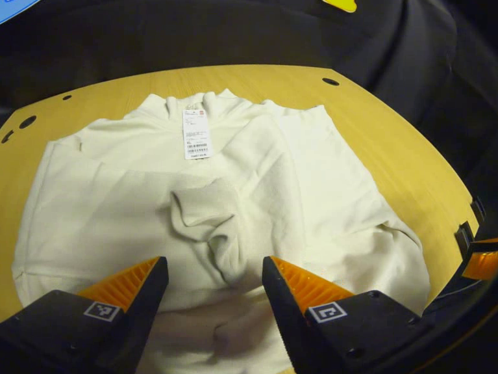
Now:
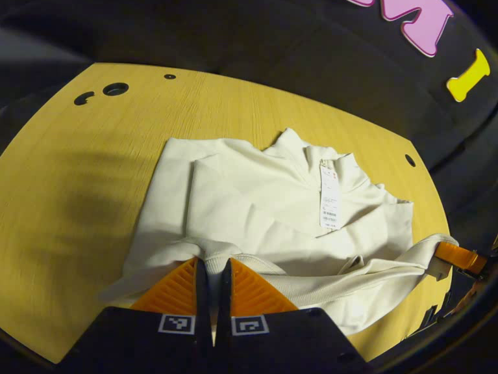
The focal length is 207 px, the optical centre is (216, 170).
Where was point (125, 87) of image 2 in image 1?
[34, 118]
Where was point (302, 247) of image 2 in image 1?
[158, 186]
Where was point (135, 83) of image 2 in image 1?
[41, 112]
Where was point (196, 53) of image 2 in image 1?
[80, 72]
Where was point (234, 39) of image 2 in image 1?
[97, 48]
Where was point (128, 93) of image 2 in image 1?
[36, 121]
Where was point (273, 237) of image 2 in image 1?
[121, 186]
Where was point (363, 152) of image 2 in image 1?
[259, 89]
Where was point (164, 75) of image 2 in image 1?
[63, 98]
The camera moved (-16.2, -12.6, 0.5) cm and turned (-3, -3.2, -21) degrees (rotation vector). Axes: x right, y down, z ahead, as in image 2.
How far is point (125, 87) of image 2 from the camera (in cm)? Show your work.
Same point in image 1: (34, 118)
Lens distortion: too large to triangulate
Estimated depth ≈ 37.8 cm
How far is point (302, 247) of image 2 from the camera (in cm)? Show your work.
Same point in image 1: (158, 186)
Lens distortion: too large to triangulate
Estimated depth ≈ 22.2 cm
